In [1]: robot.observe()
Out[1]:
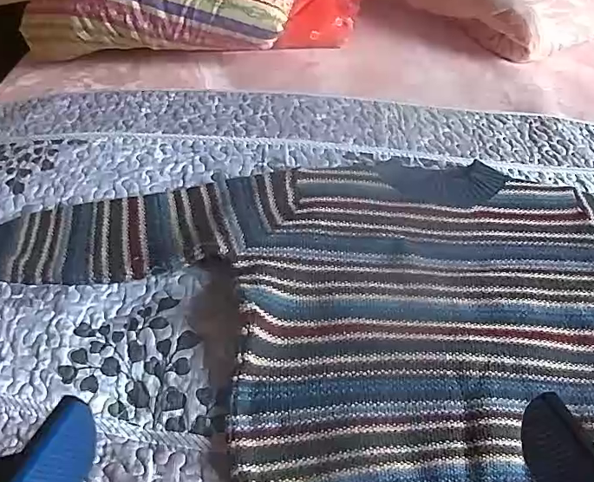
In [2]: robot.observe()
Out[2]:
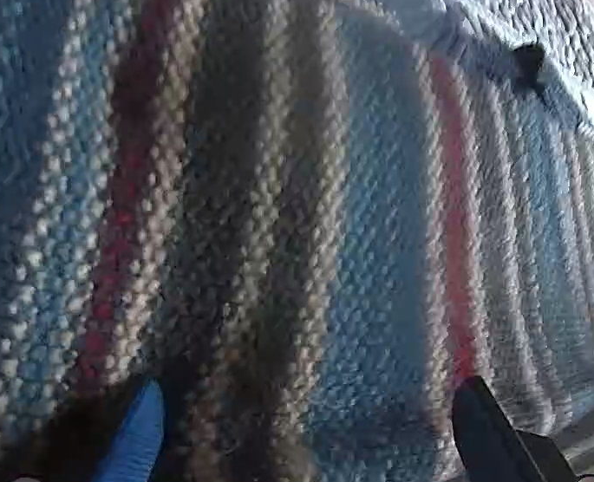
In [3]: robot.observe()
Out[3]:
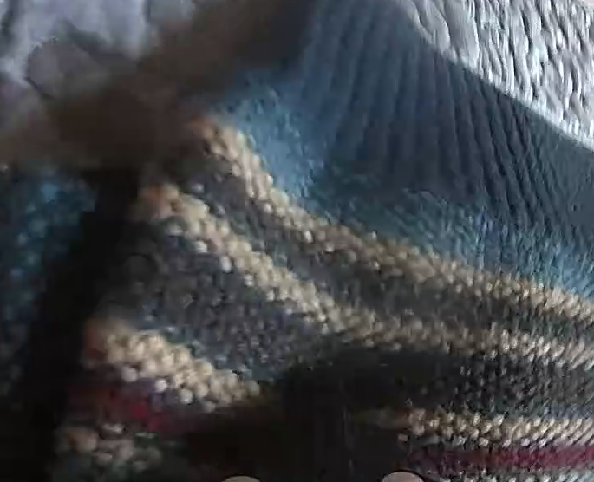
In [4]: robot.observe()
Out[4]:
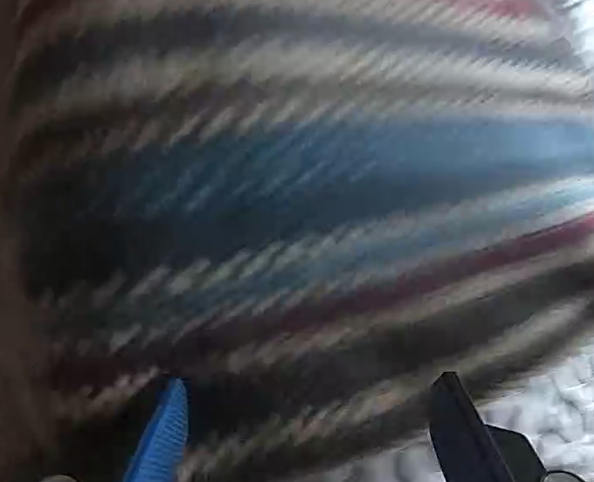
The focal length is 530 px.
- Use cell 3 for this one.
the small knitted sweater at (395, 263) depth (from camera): 12.9 cm
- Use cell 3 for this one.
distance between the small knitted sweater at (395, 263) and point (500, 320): 3.9 cm
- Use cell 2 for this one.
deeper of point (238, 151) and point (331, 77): Point (331, 77)
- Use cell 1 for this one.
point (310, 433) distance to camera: 46.7 cm
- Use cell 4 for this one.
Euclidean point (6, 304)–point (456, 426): 11.8 cm
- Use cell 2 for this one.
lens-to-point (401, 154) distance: 16.1 cm
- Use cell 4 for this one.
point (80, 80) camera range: 11.2 cm
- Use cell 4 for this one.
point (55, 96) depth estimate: 11.3 cm
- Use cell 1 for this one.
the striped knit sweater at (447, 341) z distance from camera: 53.0 cm
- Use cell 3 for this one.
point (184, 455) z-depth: 9.3 cm
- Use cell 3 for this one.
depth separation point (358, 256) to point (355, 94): 2.0 cm
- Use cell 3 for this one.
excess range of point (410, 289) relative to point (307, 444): 3.3 cm
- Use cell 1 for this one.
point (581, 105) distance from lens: 89.4 cm
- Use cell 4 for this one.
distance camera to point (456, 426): 9.6 cm
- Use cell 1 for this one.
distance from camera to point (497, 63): 99.7 cm
